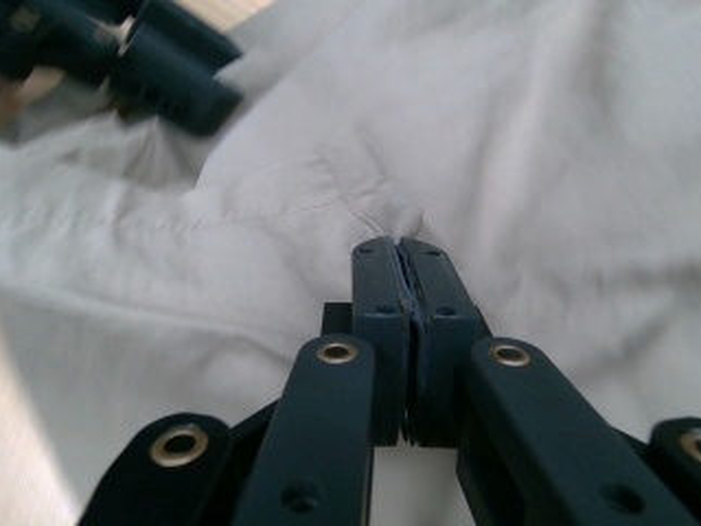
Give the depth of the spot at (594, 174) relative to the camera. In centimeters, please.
I'd estimate 17.0 cm.

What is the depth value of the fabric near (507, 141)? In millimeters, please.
Its depth is about 178 mm.

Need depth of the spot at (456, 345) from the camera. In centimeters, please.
The camera is 8.2 cm from the spot at (456, 345).

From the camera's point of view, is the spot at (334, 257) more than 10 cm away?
yes

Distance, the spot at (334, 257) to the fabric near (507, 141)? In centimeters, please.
About 7.9 cm apart.

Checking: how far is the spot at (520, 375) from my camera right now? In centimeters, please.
Somewhere near 7.1 cm.

